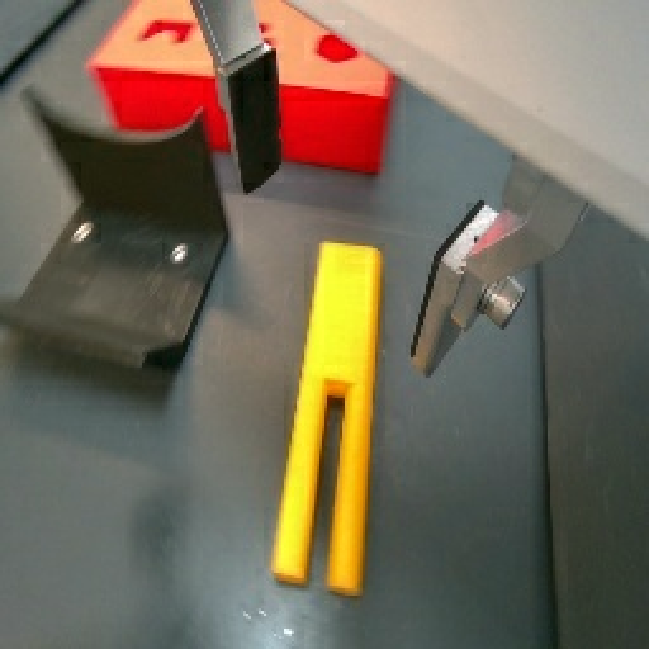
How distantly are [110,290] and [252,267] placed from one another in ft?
0.304

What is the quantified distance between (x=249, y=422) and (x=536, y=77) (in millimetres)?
188

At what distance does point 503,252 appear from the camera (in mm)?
96

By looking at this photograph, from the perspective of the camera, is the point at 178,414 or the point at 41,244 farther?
the point at 41,244

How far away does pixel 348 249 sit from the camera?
0.824ft

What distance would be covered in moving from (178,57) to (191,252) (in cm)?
12.1

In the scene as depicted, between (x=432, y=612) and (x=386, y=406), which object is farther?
(x=386, y=406)

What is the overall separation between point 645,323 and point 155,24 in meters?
0.374

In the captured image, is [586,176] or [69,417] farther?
[69,417]

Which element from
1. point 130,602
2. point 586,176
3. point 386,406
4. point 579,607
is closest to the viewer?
point 586,176

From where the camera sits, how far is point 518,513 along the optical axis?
0.627 ft

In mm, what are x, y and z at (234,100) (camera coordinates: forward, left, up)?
(157, 33, 67)

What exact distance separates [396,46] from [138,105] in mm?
305

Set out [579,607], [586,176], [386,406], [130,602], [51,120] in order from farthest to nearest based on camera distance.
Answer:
[51,120], [386,406], [130,602], [579,607], [586,176]

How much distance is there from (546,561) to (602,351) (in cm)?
8.2

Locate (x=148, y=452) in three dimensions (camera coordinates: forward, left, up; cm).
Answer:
(21.4, 9.2, -5.2)

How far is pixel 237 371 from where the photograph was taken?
0.234 metres

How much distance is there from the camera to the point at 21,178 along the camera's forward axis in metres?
0.323

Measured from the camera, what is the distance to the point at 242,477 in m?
0.206

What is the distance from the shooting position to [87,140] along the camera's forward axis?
9.94 inches

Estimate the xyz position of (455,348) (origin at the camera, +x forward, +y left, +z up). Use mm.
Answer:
(233, -82, -11)

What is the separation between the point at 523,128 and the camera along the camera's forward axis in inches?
2.46

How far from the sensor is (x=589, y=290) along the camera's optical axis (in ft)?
0.703
